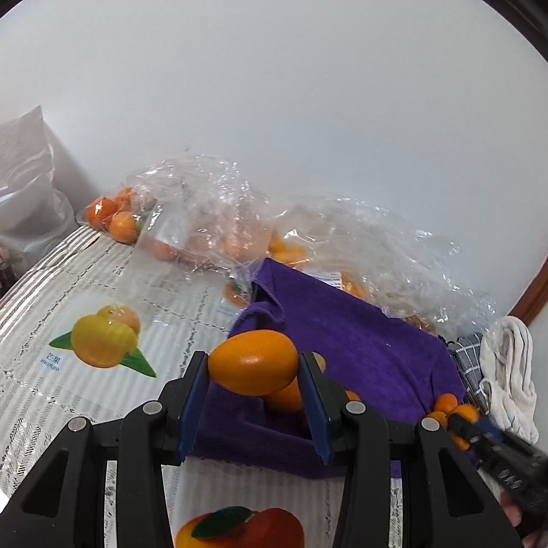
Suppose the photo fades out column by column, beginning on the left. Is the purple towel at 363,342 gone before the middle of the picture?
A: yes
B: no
B
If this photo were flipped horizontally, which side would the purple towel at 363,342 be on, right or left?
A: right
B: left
B
